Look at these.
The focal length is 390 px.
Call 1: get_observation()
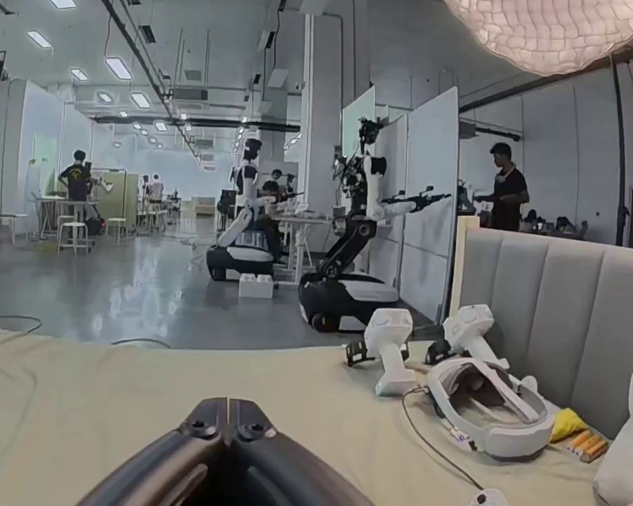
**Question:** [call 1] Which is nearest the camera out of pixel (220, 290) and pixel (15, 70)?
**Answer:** Pixel (220, 290).

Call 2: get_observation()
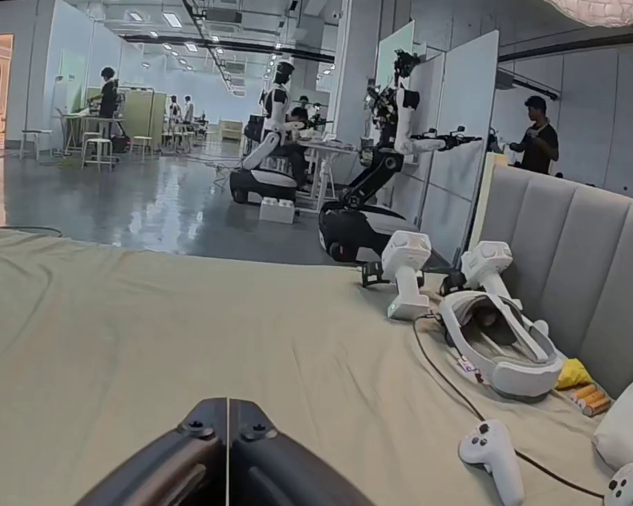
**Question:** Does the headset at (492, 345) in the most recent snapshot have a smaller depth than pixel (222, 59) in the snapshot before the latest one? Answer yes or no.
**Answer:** Yes.

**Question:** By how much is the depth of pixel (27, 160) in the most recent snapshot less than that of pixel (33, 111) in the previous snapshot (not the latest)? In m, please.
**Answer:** 0.76 m.

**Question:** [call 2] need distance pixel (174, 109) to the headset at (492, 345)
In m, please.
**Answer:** 6.62 m.

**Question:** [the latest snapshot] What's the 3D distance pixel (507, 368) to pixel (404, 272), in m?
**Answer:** 0.35 m.

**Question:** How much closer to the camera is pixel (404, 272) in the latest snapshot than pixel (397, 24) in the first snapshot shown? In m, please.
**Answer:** 5.56 m.

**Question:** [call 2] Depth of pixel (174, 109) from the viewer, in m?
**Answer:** 6.12 m.

